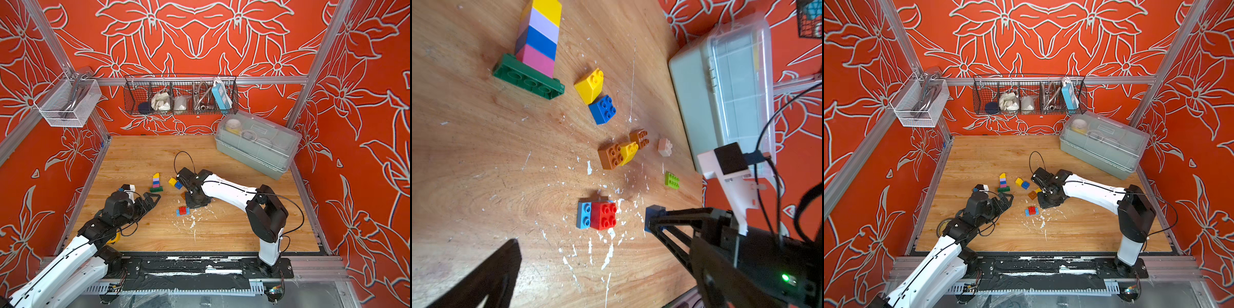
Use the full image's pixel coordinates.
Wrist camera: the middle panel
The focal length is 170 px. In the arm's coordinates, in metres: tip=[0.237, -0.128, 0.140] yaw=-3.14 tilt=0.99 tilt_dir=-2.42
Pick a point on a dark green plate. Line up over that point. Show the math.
Dark green plate: at (529, 80)
Going straight down, the gripper lands at: (513, 211)
Error right in the picture ≈ 0.001 m
Error up in the picture ≈ 0.125 m
Picture right, in the arm's axes = (cos(yaw), sin(yaw)) = (cos(-3.14), sin(-3.14)) = (-1.000, -0.002)
Picture up, in the arm's axes = (-sin(yaw), cos(yaw)) = (0.002, -1.000)
Move = error right · picture right + error up · picture up = 0.001 · (-1.000, -0.002) + 0.125 · (0.002, -1.000) = (-0.001, -0.125) m
Target = tip + move = (0.237, -0.128) + (-0.001, -0.125) = (0.236, -0.253) m
Distance to move = √((-0.001)² + (-0.125)²) = 0.125 m
Lined up already (within 0.02 m)? 0.125 ≥ 0.02, so no
